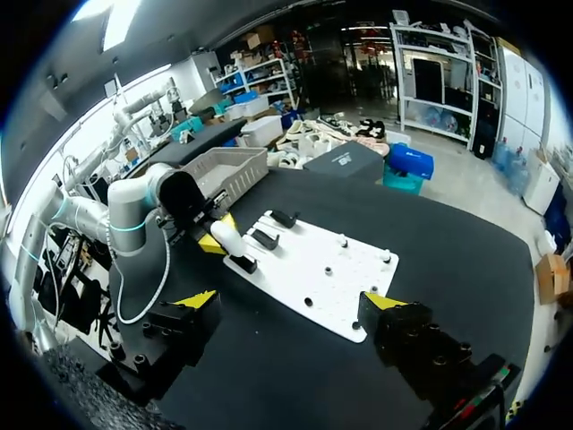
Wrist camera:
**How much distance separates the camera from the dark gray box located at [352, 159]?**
~761 mm

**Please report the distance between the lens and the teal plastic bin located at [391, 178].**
~1114 mm

